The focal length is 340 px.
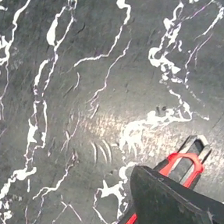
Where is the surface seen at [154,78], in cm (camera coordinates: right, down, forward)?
(3.5, -2.9, 31.1)

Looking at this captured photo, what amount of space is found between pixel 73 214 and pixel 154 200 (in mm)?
189

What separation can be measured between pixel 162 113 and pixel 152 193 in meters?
0.18

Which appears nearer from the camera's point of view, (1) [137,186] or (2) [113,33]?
(1) [137,186]

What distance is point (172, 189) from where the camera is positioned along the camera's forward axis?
113mm

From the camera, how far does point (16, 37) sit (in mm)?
335

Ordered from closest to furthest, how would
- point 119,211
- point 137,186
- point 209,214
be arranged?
point 209,214 → point 137,186 → point 119,211

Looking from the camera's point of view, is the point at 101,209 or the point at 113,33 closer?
the point at 101,209

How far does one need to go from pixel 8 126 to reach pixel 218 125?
18.5cm

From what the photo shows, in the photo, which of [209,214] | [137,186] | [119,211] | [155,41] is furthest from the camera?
[155,41]

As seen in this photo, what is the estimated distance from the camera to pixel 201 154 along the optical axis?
0.29 m

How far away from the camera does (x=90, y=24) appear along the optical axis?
32.8 cm

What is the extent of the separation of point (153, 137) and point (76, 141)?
0.220ft

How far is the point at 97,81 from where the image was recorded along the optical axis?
1.037ft

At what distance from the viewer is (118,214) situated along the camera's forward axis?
291mm

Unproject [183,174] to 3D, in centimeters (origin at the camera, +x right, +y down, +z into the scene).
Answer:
(5.4, 4.9, 28.1)

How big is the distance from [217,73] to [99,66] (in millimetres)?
99

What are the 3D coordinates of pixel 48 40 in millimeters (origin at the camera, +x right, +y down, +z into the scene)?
(-62, -70, 330)

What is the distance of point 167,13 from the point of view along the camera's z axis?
1.055 feet

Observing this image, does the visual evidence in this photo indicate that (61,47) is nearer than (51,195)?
No

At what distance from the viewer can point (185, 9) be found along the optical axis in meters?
0.32

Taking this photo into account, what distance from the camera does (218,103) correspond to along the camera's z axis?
0.988 ft

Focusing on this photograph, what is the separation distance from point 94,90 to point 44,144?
68 millimetres
